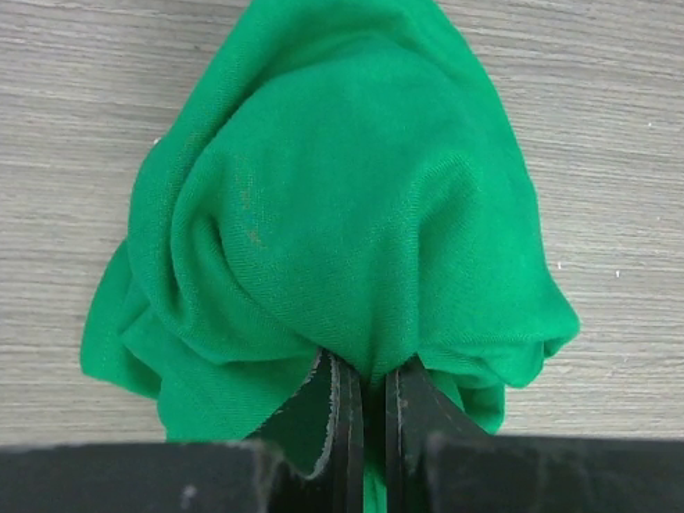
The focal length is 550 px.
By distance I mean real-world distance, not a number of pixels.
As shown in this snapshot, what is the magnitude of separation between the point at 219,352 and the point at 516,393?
7.57 inches

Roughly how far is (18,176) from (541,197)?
0.239 meters

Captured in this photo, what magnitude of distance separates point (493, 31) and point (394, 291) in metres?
0.187

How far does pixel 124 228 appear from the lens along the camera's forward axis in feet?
0.825

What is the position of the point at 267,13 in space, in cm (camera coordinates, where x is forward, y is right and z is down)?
(17.0, -2.2, -7.3)

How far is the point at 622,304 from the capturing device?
28.1 cm

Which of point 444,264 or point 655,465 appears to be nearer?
point 655,465

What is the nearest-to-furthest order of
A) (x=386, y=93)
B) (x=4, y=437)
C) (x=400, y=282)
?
1. (x=400, y=282)
2. (x=386, y=93)
3. (x=4, y=437)

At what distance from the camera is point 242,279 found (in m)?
0.131

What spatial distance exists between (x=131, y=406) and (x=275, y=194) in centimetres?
17.6

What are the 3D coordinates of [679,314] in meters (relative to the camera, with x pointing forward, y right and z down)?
(0.286, 0.187, 0.032)

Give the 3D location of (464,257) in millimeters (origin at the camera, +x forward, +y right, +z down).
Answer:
(125, 28, 0)

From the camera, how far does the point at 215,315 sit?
0.141 meters

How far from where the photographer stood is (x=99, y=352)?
0.244 metres

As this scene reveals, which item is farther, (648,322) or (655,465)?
(648,322)

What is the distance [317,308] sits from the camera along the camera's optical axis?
4.86 inches

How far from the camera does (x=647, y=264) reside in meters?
0.279

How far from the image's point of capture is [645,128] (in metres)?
0.269

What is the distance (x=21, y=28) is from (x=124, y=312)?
0.124 m

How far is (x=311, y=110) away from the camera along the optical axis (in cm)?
14.4

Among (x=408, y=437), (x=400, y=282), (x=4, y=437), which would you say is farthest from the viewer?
(x=4, y=437)

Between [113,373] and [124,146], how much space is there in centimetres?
10.0

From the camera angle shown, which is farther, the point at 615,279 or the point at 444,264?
the point at 615,279
